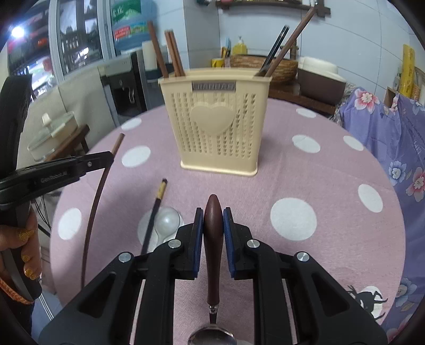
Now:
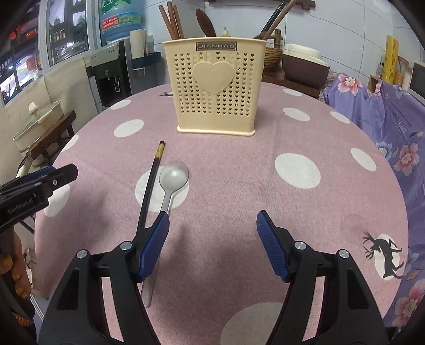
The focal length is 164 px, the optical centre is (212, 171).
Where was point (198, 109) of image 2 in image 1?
[200, 149]
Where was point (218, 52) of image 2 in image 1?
[216, 93]
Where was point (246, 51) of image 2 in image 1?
[246, 92]
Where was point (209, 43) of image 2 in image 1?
[205, 83]
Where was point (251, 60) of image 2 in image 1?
[252, 101]
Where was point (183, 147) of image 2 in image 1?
[184, 187]
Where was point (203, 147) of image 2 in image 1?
[203, 189]
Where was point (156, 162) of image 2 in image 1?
[156, 203]
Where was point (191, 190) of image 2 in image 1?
hidden
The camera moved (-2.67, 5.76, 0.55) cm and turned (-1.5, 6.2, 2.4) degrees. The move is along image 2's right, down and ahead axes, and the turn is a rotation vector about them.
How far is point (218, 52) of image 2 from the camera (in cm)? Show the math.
Match in image 1: (216, 93)
Lens distortion: too large to triangulate
Depth by eye ≈ 17.4 cm
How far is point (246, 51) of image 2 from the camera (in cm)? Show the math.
Match in image 1: (246, 92)
Lens distortion: too large to triangulate
Depth by eye ≈ 16.6 cm
